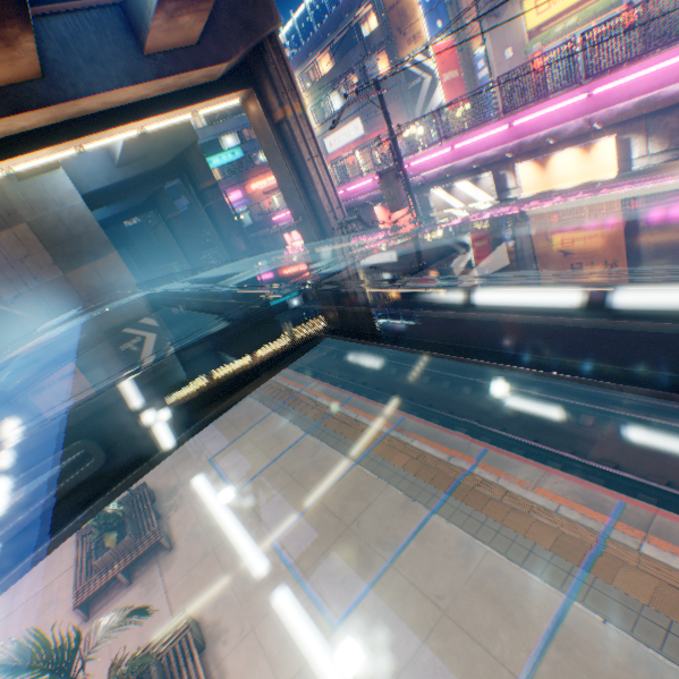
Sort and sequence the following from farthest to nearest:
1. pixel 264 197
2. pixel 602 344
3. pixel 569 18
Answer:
pixel 264 197, pixel 569 18, pixel 602 344

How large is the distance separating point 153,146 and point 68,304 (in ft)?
41.2

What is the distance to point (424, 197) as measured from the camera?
1595cm

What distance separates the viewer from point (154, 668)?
21.5 ft

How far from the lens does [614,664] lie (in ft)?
17.8

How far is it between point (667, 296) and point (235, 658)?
993 centimetres

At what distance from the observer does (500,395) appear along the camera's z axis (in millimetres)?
13180

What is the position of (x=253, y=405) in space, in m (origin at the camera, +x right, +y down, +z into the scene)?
(-4.17, 3.15, 17.31)

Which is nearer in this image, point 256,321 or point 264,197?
point 256,321

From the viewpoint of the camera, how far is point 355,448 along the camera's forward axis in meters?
11.8

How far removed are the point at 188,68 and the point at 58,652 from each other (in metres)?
17.1

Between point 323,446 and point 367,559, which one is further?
point 323,446

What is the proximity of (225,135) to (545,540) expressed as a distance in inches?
2037

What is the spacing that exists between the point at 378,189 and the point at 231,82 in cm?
785

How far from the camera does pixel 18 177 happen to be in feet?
58.3

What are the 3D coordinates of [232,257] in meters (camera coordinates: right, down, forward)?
(-9.00, -6.86, 30.28)

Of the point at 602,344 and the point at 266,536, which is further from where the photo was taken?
the point at 266,536

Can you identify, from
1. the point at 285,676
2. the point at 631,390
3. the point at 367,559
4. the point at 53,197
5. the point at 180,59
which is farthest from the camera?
the point at 53,197

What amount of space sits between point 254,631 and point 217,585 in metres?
1.92

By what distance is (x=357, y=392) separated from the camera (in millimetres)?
17047

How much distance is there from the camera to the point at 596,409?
10.7 metres

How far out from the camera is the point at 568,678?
216 inches

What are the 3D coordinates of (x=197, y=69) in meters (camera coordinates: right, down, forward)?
(-5.34, -10.13, 13.53)
